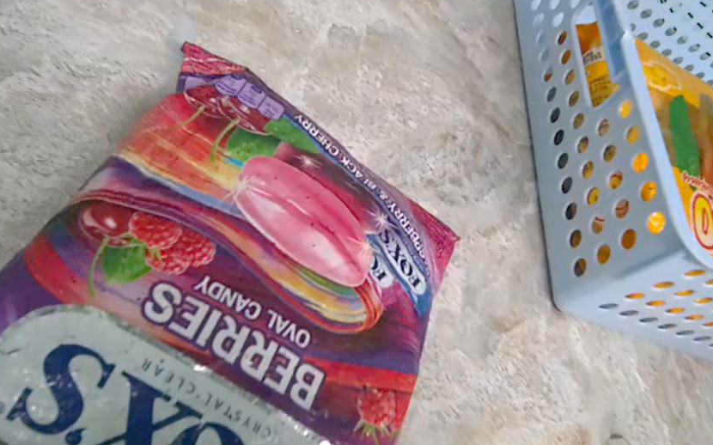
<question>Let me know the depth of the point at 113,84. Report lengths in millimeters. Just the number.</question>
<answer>217</answer>
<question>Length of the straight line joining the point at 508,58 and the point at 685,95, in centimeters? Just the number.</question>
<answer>10.8</answer>
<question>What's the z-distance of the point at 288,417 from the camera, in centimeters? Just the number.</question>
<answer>16.6</answer>
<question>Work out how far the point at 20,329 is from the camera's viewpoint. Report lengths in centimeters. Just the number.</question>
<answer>14.7</answer>
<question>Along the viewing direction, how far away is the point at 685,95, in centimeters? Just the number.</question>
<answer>32.8</answer>
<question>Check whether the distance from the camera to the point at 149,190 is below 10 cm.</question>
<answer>No.</answer>
